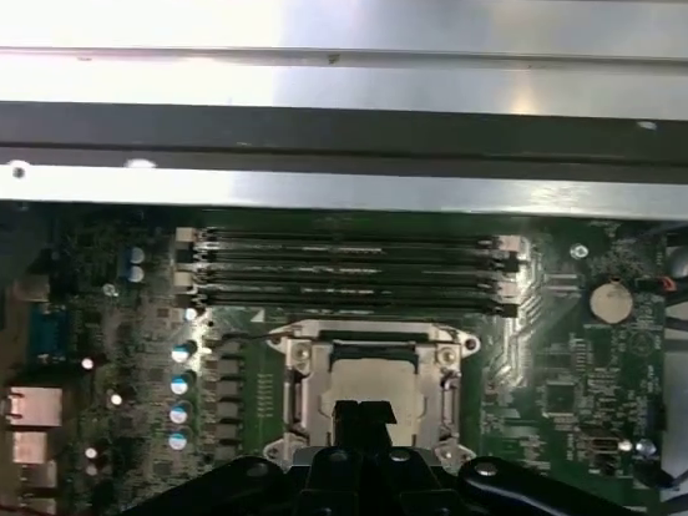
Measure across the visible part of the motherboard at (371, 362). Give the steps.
Actual span ~ 30.8 cm
Endpoints: (26, 362), (662, 362)
Span in pixels = 662 - 26 = 636 px
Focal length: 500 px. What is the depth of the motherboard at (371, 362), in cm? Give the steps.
Distance from the camera = focal length * actual span / span in pixels = 500 * 30.8 / 636 = 24.2 cm
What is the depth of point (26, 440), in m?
0.215
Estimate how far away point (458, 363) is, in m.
0.237
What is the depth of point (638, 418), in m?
0.241
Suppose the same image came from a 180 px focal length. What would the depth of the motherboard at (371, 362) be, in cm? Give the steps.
Distance from the camera = focal length * actual span / span in pixels = 180 * 30.8 / 636 = 8.7 cm
